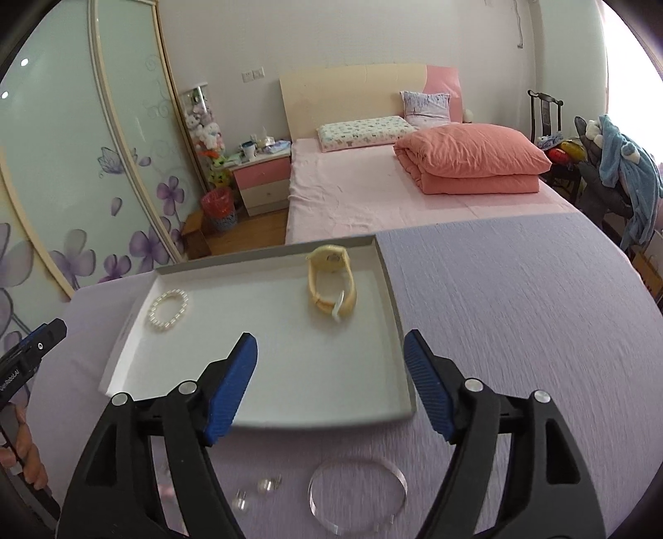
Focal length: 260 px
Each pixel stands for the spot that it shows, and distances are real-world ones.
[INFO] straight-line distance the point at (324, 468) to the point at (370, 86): 215 centimetres
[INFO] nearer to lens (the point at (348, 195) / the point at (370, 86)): the point at (348, 195)
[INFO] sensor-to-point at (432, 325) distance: 23 centimetres
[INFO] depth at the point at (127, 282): 37 centimetres
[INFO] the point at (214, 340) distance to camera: 25 centimetres
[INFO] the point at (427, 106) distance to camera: 159 centimetres
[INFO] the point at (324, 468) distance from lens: 15 centimetres
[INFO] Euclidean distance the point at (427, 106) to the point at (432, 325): 199 centimetres
